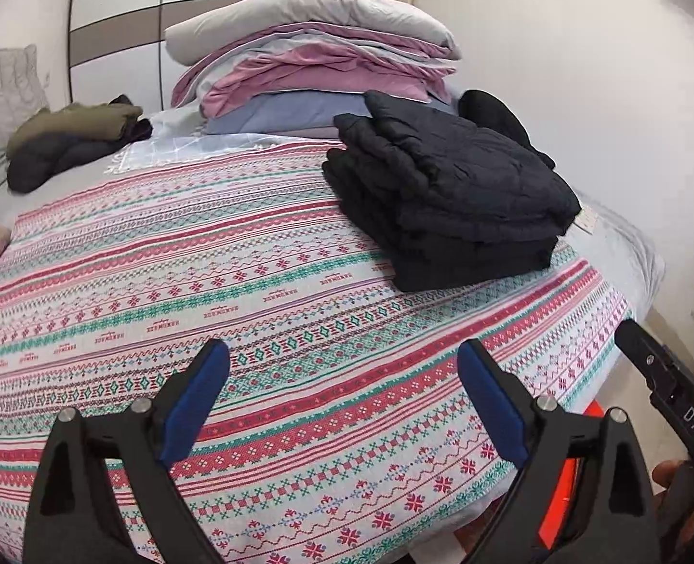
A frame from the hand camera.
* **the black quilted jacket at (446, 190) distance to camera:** 26.3 centimetres
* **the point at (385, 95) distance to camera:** 39.3 centimetres
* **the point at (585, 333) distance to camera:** 32.0 centimetres
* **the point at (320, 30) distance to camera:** 56.7 centimetres
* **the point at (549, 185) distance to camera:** 29.7 centimetres
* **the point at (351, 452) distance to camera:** 20.8 centimetres
